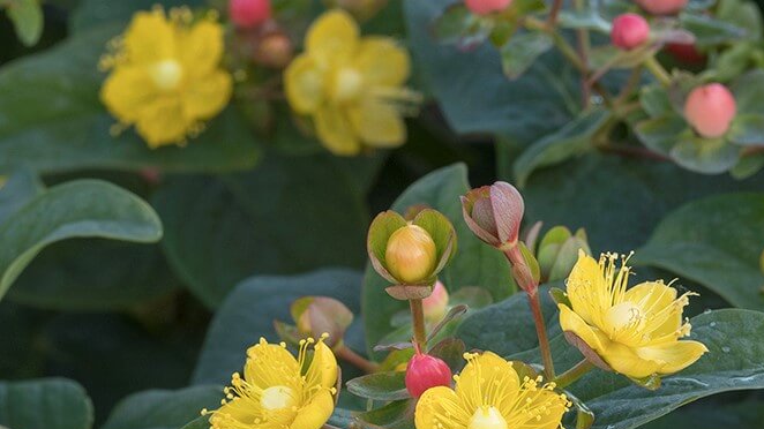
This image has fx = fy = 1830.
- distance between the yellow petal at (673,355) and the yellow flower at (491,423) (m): 0.03
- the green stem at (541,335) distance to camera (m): 0.31
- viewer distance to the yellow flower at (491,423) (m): 0.31
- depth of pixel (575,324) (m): 0.31
